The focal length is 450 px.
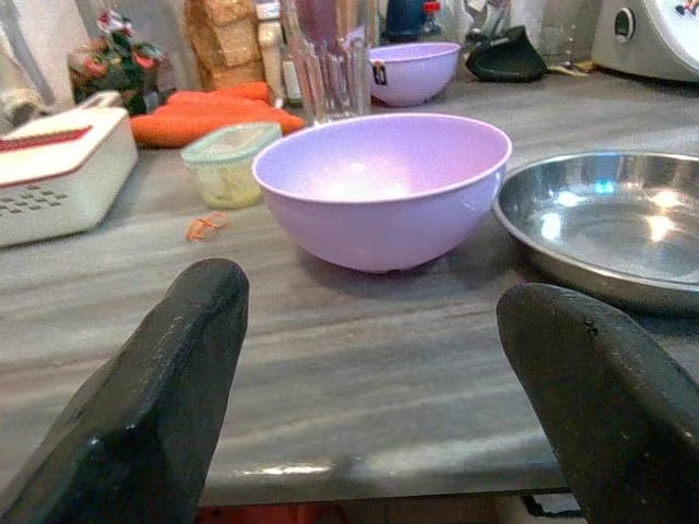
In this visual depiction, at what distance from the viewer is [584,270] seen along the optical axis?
0.190m

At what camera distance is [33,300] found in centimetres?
27.4

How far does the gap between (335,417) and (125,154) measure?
14.16 inches

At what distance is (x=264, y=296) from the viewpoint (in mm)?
249

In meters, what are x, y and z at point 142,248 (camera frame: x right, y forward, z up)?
(-0.150, 0.317, 0.009)

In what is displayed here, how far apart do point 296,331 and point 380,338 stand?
0.043 m

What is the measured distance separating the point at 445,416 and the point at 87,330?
0.640 feet

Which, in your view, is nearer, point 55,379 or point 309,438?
point 309,438

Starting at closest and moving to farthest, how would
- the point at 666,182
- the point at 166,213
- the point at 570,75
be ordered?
the point at 666,182
the point at 166,213
the point at 570,75

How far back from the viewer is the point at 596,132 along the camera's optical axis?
41.1 centimetres

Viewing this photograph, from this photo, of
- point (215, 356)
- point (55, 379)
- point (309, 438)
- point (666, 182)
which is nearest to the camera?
point (215, 356)

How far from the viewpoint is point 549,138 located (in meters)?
0.413

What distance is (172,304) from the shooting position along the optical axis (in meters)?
0.077

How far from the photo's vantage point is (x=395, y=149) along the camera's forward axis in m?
0.294

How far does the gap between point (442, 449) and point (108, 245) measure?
28.2 centimetres

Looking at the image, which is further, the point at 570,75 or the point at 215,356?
the point at 570,75

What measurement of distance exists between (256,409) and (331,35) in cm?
32.1

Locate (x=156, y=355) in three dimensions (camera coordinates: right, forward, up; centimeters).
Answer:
(-2.8, 6.3, -1.4)

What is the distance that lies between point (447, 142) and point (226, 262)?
0.699 ft

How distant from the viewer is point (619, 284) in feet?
0.601

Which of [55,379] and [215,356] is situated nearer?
[215,356]

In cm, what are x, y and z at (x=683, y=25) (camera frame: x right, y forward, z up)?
(33.6, 45.1, 23.9)

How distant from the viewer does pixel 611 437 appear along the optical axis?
6.6 cm
